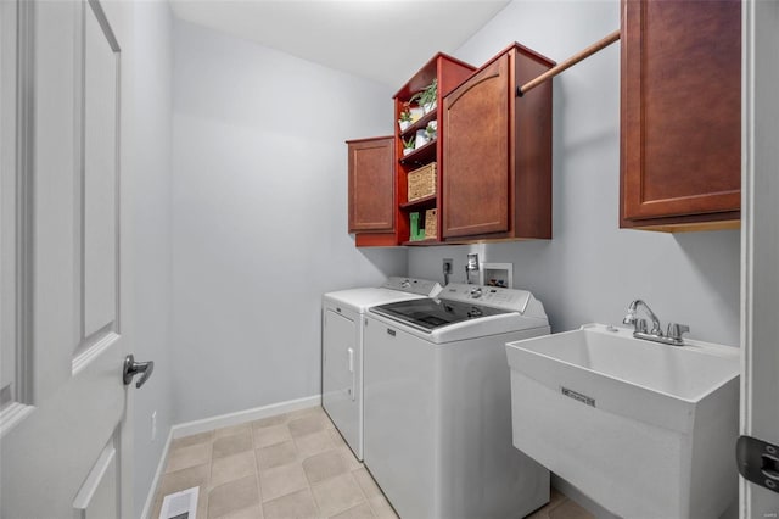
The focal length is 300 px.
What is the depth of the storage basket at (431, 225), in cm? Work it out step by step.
Edges: (431, 209), (431, 239)
Physical size ≈ 21.6 cm
Size in pixels = 239 - 209 = 30 px
Depth = focal length · physical size / size in pixels = 300 · 21.6 / 30 = 216.0 cm
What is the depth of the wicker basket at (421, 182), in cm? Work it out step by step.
Edges: (436, 163), (408, 201)
Physical size ≈ 34.7 cm
Size in pixels = √((436 - 408)² + (201 - 163)²) = 47 px
Depth = focal length · physical size / size in pixels = 300 · 34.7 / 47 = 221.5 cm
